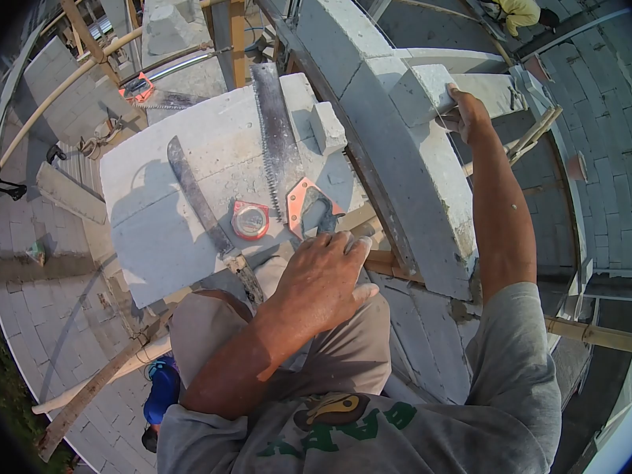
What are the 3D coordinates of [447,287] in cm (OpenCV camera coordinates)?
(32.1, 12.5, 52.9)

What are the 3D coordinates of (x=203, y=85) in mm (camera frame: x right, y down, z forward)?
(-380, -496, 629)

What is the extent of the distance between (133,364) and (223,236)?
690 millimetres

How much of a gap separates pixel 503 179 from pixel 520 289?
15.0cm

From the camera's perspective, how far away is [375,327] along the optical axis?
0.515 metres

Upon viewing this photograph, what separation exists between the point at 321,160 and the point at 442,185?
27.0 cm

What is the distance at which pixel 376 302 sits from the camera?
548mm

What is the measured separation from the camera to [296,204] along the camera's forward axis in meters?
0.497

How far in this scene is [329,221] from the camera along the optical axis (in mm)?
511

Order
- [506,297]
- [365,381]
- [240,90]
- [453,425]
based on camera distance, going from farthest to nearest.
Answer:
[240,90], [365,381], [506,297], [453,425]

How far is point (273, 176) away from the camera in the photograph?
1.645 feet

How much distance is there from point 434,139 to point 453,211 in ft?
0.504

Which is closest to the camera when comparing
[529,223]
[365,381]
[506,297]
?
[506,297]

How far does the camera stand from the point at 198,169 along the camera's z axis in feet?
1.543

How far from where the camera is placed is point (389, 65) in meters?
0.414

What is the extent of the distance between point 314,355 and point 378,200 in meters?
0.413

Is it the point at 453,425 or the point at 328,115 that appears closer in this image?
the point at 453,425

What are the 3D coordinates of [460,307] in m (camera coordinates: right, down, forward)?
(0.356, 0.175, 0.511)

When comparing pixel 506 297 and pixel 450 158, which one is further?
pixel 450 158

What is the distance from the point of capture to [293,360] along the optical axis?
67.8 centimetres

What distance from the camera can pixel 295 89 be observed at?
52.1cm

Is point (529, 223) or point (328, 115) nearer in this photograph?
point (529, 223)

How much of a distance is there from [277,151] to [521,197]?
18.30 inches
